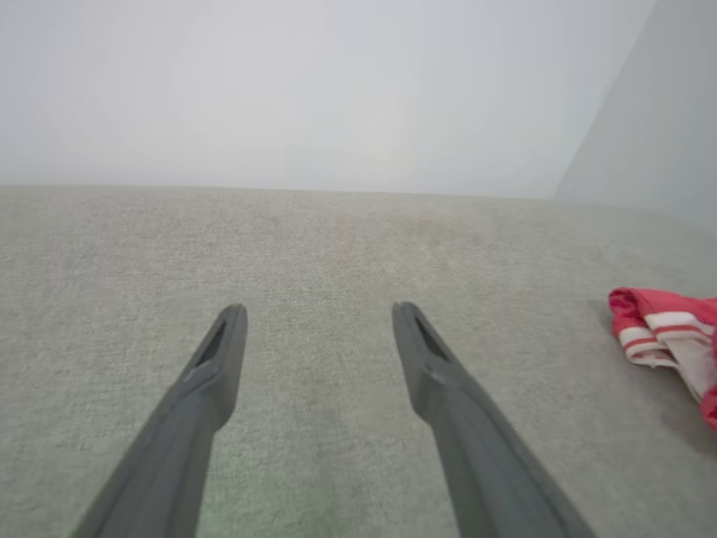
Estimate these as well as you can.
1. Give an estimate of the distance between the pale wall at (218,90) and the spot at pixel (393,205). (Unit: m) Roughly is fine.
0.25 meters.
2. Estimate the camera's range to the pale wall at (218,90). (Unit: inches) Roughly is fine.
16 inches.
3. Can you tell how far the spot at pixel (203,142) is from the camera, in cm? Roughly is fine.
44 centimeters.
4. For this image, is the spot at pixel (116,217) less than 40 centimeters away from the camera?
Yes.
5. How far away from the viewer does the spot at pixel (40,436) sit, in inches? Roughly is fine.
5 inches.
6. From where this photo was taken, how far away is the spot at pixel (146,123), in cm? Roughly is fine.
40 centimeters.
